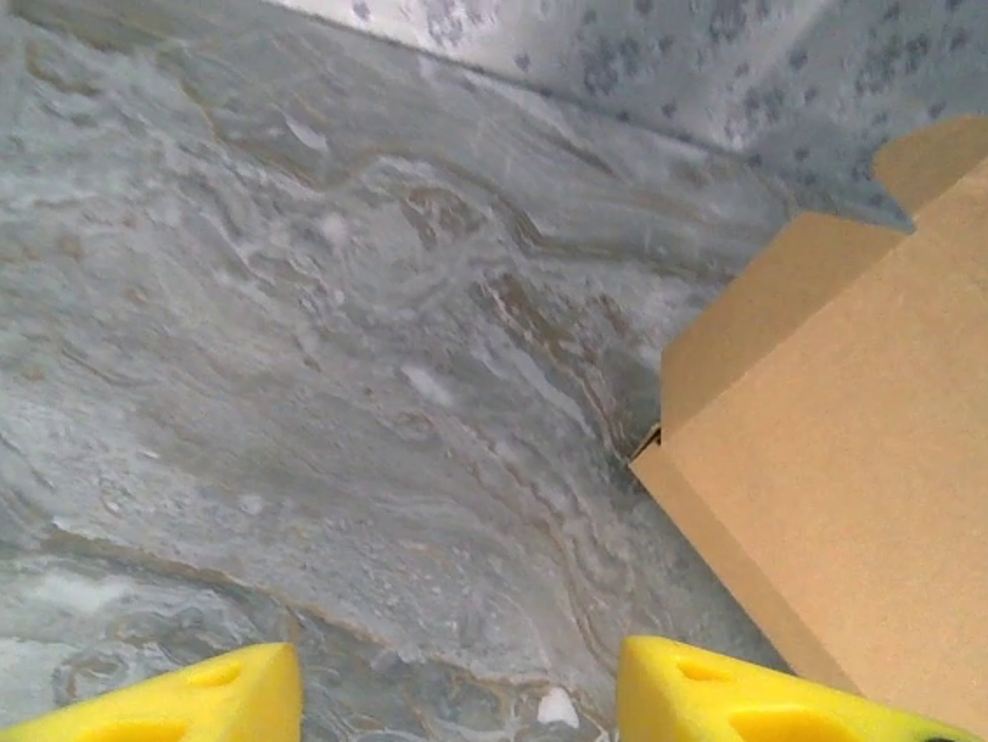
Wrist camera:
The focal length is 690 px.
The separation between the fingertips and the cardboard at pixel <819, 457> measures 23.5 cm.
